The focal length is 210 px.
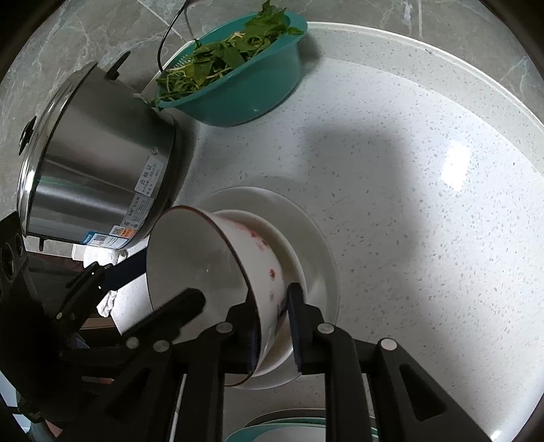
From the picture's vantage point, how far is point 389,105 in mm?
170

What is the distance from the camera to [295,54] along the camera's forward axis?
0.168 meters

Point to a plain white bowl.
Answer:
[292, 258]

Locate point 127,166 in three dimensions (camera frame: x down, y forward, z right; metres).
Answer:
(-0.070, 0.176, -0.157)

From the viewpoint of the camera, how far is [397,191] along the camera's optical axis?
6.23 inches

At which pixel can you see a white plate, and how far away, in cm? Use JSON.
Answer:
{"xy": [320, 245], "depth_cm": 13.2}

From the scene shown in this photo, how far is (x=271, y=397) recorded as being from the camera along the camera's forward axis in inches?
6.61

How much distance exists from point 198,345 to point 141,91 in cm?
48.1

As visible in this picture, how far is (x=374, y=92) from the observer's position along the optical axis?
0.586ft

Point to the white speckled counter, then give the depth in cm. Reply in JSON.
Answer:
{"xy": [425, 204], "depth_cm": 14.6}

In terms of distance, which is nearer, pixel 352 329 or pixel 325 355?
pixel 325 355

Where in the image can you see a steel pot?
[95,170]

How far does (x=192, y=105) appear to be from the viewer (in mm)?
175

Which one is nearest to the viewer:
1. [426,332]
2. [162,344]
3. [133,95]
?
[162,344]

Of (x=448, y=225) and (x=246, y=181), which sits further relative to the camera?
(x=246, y=181)

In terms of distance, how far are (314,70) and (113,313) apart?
0.554m

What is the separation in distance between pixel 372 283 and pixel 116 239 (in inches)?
11.63

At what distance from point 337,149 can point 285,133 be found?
0.063 m

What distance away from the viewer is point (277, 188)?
20.5 centimetres

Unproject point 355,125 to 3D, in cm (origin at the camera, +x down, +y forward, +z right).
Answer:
(-11.0, 18.3, 8.6)

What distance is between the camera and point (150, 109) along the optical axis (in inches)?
7.75
